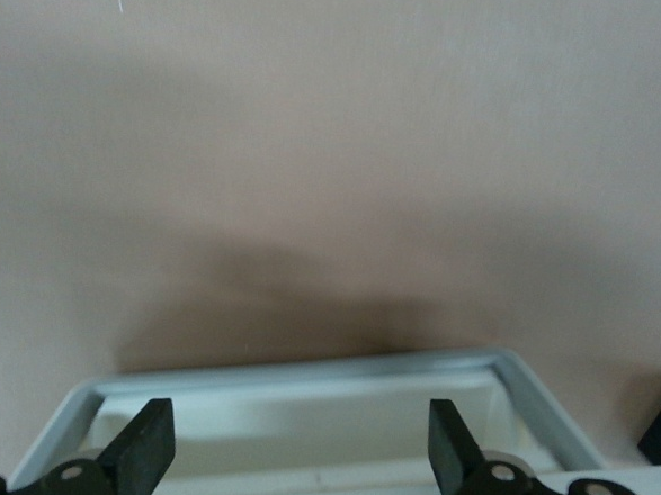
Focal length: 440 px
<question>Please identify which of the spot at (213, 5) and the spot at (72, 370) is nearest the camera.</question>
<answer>the spot at (213, 5)</answer>
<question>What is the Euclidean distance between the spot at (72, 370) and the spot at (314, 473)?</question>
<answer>Best guess: 179 millimetres.</answer>
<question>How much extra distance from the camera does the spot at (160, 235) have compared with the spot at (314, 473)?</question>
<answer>Roughly 39 millimetres farther from the camera.</answer>
